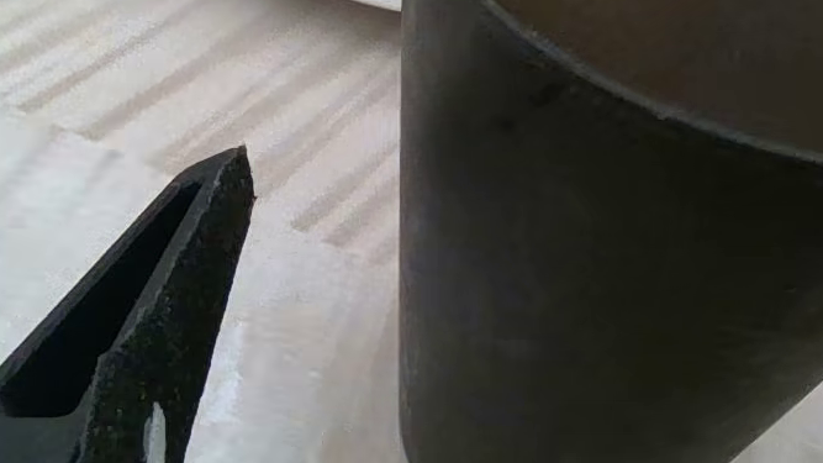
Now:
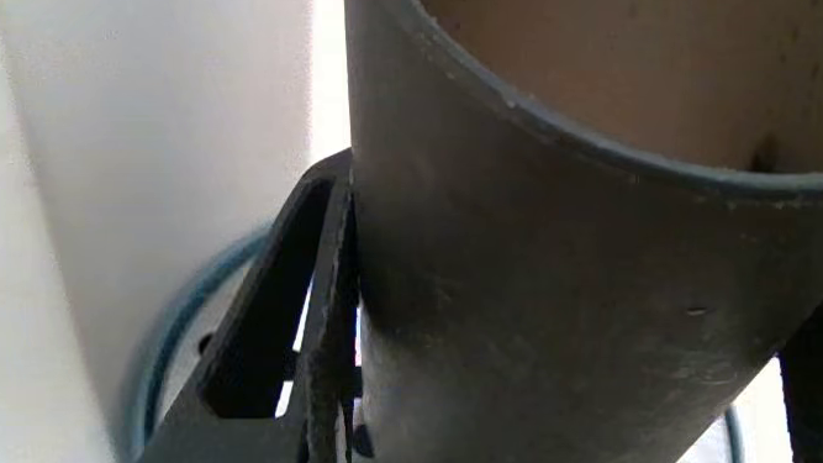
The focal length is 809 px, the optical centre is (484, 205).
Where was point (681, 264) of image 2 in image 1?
on the gripper
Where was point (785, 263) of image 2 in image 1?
on the gripper
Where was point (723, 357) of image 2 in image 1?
on the gripper
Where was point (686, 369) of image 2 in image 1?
on the gripper
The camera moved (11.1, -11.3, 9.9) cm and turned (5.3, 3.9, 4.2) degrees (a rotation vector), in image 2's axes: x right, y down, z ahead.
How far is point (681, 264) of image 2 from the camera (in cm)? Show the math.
Match in image 1: it moves with the camera, so can't triangulate
Depth ≈ 7.4 cm
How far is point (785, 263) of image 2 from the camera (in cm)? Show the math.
Match in image 1: it moves with the camera, so can't triangulate
Depth ≈ 7.6 cm
